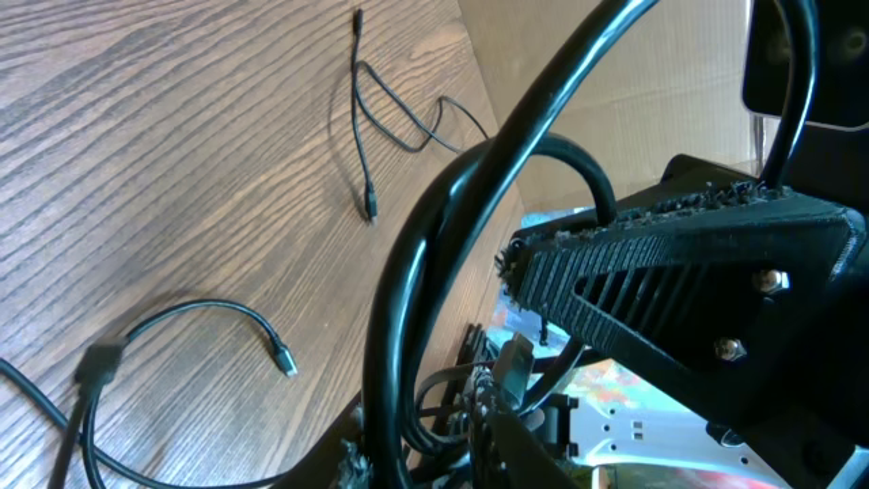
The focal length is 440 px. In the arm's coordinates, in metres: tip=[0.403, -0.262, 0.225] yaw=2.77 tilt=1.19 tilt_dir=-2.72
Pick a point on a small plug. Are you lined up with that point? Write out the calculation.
Small plug: pixel (285, 360)
Spot straight below the gripper: (4, 378)
Offset right in the picture ~ 0.169 m
Offset up in the picture ~ 0.011 m
Picture right, in the arm's axes = (cos(yaw), sin(yaw)) = (cos(2.77), sin(2.77)) = (-0.932, 0.363)
Picture up, in the arm's axes = (-sin(yaw), cos(yaw)) = (-0.363, -0.932)
Move = offset right * picture right + offset up * picture up = 0.169 * (-0.932, 0.363) + 0.011 * (-0.363, -0.932) = (-0.162, 0.051) m
Goal = tip + move = (0.403, -0.262) + (-0.162, 0.051) = (0.241, -0.211) m
Distance to move = sqrt((-0.162)**2 + 0.051**2) = 0.170 m
Lined up (within 0.02 m)? 0.170 >= 0.02, so no
